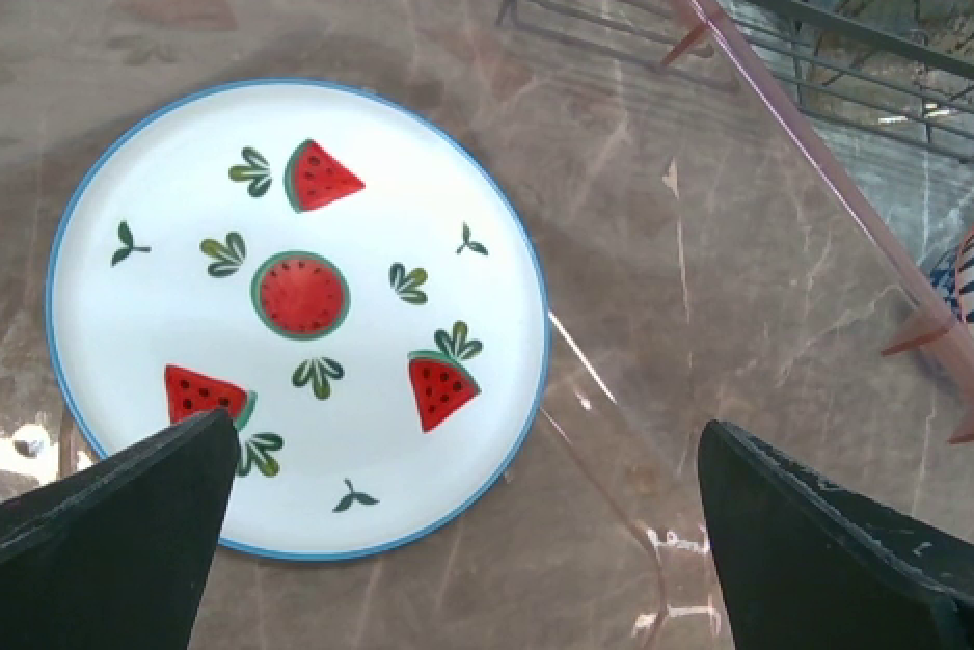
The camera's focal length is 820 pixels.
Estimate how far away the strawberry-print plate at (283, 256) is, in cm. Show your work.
Physical size ≈ 20.9 cm
Edges: (96, 167), (508, 462)
Size in the image = √((508 - 96)² + (462 - 167)²) = 507 px
Distance = focal length × physical size / size in the image = 820 × 20.9 / 507 = 33.8 cm
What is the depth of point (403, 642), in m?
0.336
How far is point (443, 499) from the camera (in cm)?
34.4
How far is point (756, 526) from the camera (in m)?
0.116
